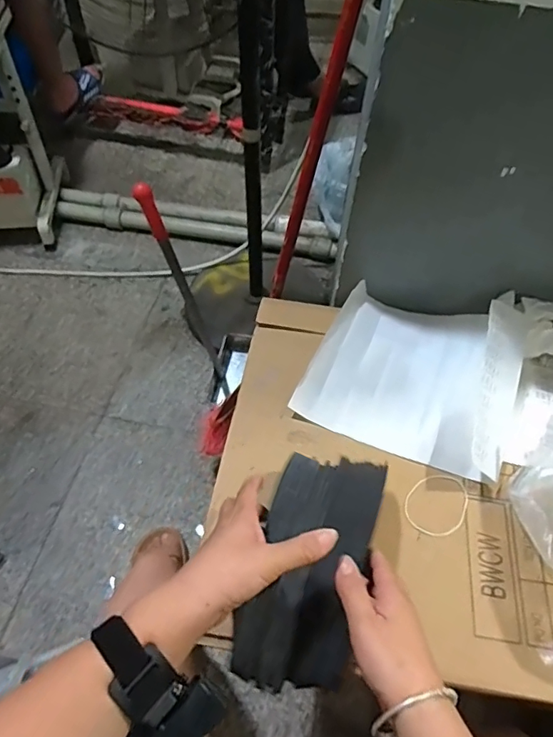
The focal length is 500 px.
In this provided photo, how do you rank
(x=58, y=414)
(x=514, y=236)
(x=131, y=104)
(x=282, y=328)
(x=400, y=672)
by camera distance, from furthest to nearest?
(x=131, y=104)
(x=58, y=414)
(x=282, y=328)
(x=514, y=236)
(x=400, y=672)

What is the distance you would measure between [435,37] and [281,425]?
0.41 meters

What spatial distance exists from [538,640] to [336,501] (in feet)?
0.74

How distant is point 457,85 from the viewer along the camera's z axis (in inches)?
18.75

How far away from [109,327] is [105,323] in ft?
0.07

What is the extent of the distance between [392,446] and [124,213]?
1.38m

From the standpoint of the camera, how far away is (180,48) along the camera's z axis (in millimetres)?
1836

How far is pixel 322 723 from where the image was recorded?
90.2 cm

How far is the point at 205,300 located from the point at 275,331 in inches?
30.20

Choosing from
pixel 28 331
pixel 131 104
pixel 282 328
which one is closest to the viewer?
pixel 282 328

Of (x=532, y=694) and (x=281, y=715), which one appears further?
(x=281, y=715)

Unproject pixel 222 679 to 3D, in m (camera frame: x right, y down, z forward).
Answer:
(-0.100, 0.572, 0.918)

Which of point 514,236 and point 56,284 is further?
point 56,284

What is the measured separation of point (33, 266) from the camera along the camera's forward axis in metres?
1.53

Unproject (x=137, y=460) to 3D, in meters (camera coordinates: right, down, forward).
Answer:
(-0.329, 0.219, 1.182)

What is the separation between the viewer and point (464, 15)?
43.4cm

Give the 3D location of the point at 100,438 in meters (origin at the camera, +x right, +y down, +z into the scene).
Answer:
(-0.429, 0.169, 1.214)

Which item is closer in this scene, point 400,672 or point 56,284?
point 400,672

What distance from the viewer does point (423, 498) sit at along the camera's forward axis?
0.54 m

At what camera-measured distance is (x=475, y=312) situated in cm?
66.5

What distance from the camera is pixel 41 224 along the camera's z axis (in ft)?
4.90

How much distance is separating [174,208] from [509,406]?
1.38 m

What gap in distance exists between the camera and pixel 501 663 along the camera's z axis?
0.45 metres
